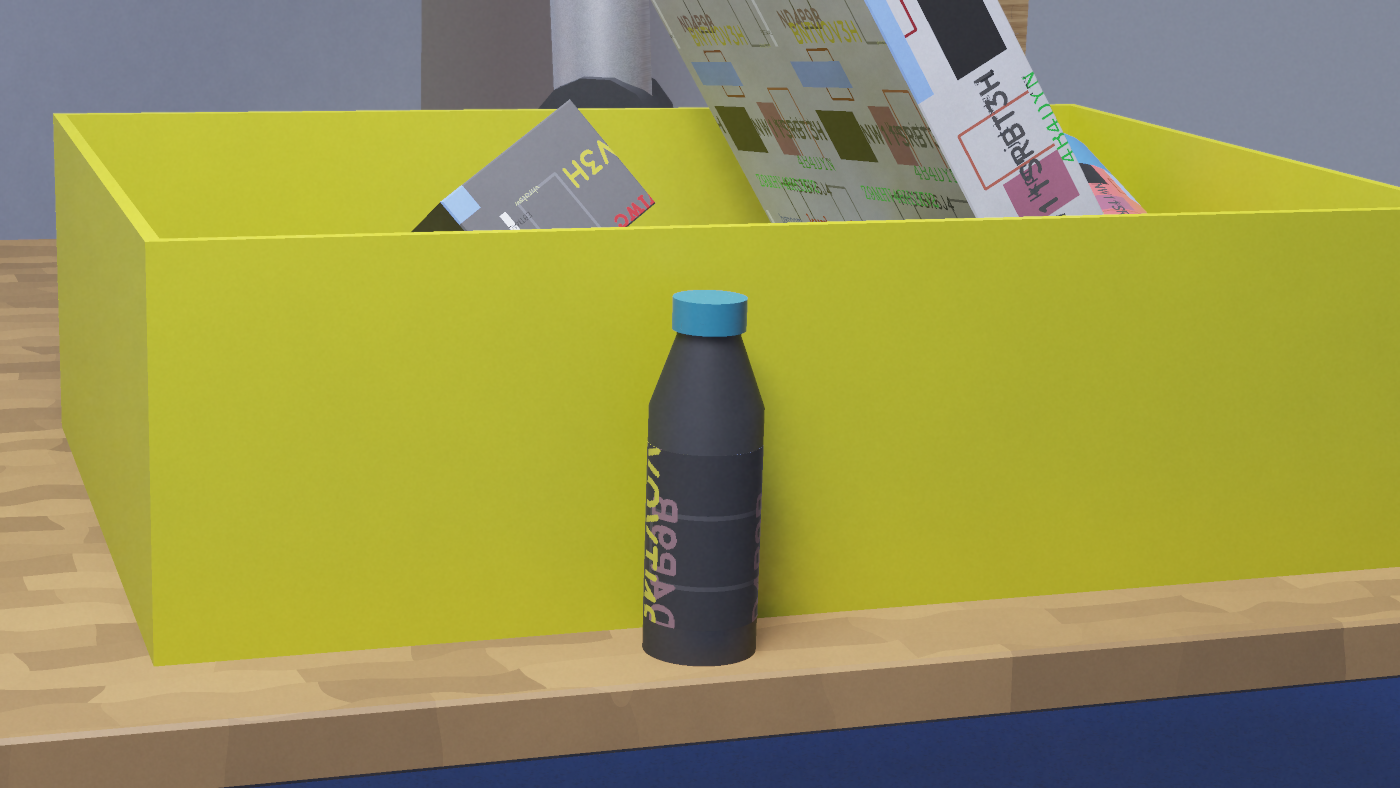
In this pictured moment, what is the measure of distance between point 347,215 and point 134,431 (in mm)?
379

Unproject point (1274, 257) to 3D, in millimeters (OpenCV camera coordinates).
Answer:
(256, -61, 1112)

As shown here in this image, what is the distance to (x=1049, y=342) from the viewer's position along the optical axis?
108.4 cm

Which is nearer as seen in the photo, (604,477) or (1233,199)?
(604,477)

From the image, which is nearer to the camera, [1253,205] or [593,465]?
[593,465]

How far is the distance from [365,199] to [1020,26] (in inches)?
70.89

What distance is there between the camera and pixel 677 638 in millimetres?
1005

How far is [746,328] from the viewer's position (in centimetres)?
99.6

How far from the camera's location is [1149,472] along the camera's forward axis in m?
1.12

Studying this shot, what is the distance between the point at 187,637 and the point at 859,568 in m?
0.29

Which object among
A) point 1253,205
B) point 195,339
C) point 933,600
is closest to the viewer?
point 195,339

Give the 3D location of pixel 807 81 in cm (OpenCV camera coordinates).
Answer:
(5.2, -15.0, 119.8)

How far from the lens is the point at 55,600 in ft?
3.49

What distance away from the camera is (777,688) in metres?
1.00

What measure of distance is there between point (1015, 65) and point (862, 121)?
0.289ft

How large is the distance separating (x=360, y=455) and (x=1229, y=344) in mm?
393

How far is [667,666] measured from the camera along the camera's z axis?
1.00 meters

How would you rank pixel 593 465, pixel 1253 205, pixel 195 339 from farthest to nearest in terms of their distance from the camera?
1. pixel 1253 205
2. pixel 593 465
3. pixel 195 339

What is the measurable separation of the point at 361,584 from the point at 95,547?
19.2cm

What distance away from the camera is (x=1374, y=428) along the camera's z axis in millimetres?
1150

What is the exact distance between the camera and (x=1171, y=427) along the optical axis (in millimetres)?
1114

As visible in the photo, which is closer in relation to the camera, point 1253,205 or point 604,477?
point 604,477

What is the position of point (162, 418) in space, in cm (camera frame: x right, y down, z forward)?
(-20.8, 0.9, 96.4)
